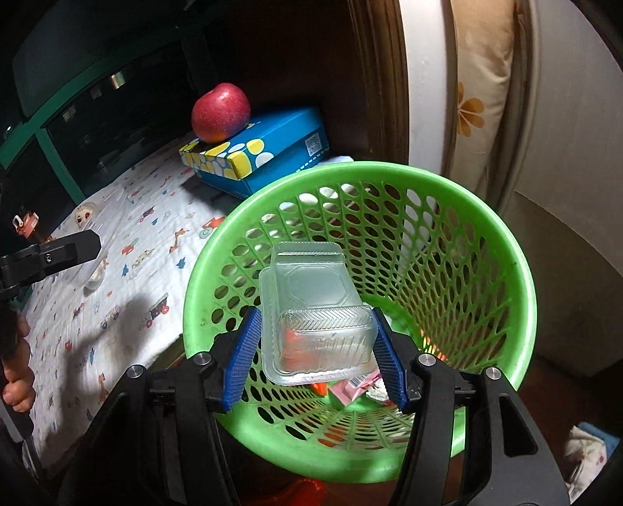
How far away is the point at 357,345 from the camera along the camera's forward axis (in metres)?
0.108

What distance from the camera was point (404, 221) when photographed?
0.266 m

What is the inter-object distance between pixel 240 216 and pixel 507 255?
23.9cm

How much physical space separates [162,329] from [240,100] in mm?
306

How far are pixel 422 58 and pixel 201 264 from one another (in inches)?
18.54

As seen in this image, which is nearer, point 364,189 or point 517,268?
point 517,268

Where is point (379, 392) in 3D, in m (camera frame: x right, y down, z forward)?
(0.085, 0.182, 0.262)

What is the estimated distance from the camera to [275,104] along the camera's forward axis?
14.30 inches

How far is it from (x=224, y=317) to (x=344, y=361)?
12.3 cm

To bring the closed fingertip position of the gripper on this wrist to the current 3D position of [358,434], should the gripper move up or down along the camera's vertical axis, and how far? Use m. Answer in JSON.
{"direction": "down", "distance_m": 0.104}

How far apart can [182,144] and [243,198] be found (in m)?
0.565

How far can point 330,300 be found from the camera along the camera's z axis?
0.129 meters

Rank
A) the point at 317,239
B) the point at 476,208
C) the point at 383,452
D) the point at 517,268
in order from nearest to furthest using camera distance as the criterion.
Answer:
1. the point at 383,452
2. the point at 517,268
3. the point at 476,208
4. the point at 317,239

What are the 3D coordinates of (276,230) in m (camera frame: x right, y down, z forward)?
(-0.040, -0.023, 0.257)

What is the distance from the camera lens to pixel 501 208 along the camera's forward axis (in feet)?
1.827

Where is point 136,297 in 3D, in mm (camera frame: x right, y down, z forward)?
(-246, 65, 264)

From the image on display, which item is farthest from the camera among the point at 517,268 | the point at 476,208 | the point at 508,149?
the point at 508,149

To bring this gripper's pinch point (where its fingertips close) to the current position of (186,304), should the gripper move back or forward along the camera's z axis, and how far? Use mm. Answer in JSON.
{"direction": "forward", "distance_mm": 34}

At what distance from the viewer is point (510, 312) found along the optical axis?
0.128m

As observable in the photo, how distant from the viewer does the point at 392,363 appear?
3.12 inches

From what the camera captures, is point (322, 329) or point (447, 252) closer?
point (322, 329)

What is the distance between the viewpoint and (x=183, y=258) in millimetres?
285

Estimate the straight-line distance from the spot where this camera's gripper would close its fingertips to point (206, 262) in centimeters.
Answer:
11.3

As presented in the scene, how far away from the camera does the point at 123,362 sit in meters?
0.196

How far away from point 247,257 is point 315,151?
20.0cm

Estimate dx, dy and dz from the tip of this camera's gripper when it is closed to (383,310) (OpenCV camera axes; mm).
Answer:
(115, 62, 250)

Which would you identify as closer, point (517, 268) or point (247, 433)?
point (247, 433)
